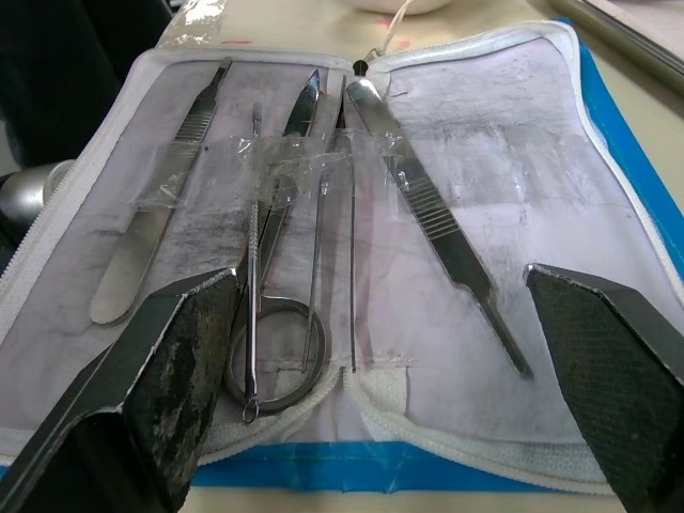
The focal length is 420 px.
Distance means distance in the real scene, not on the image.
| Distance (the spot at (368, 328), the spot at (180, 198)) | 7.0cm |
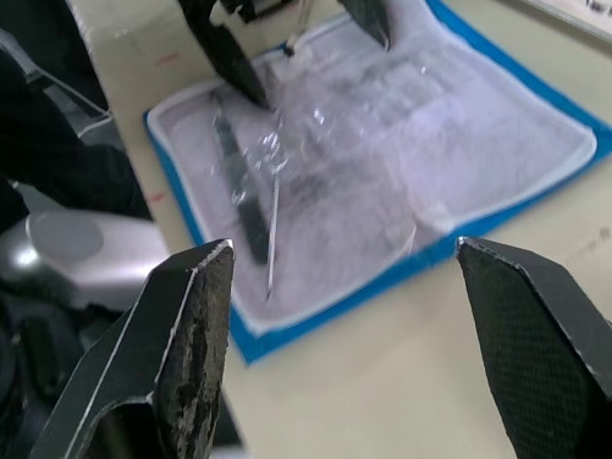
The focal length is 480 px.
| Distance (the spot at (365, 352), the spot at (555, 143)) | 12.0cm |
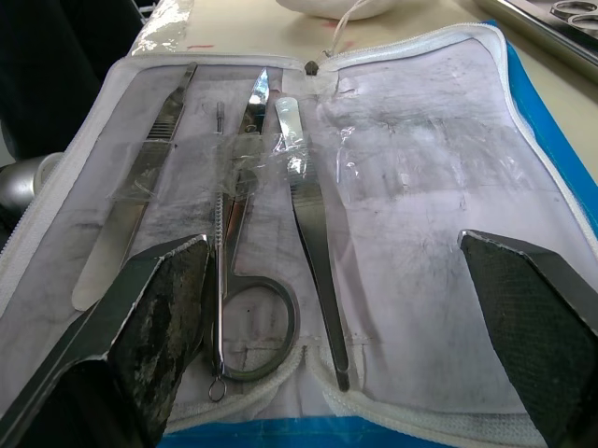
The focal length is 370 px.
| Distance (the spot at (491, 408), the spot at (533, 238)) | 4.6cm |
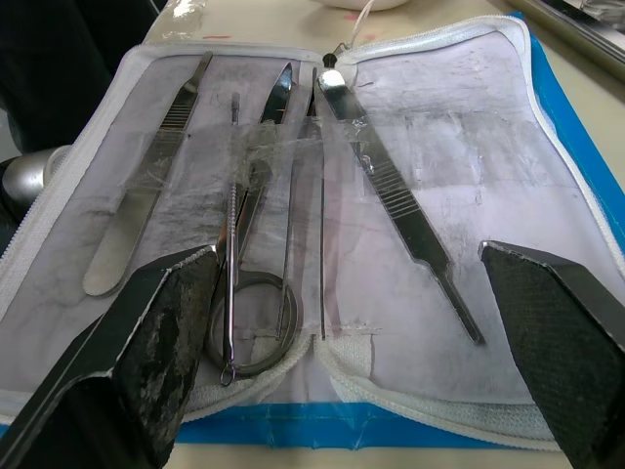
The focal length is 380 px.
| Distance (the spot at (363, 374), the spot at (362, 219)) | 4.3cm |
